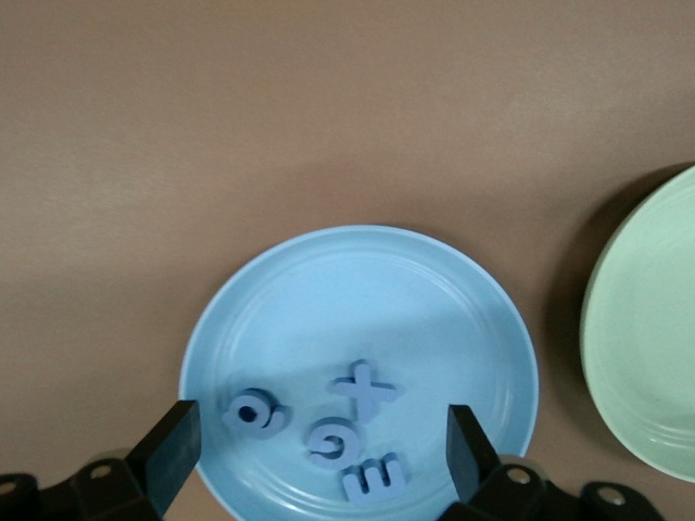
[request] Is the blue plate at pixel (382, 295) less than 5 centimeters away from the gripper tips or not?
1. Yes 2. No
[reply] 2. No
